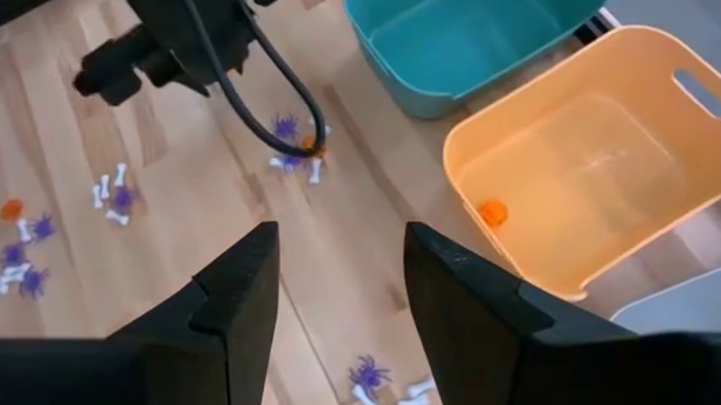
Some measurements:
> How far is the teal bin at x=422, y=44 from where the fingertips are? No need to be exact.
Approximately 38 centimeters
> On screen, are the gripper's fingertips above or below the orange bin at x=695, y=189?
Below
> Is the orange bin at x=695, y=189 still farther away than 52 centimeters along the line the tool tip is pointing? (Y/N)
N
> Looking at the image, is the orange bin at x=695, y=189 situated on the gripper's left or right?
Right
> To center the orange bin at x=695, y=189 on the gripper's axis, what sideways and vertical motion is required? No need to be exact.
30 centimeters right, 8 centimeters down
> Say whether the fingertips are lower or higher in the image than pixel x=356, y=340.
Higher
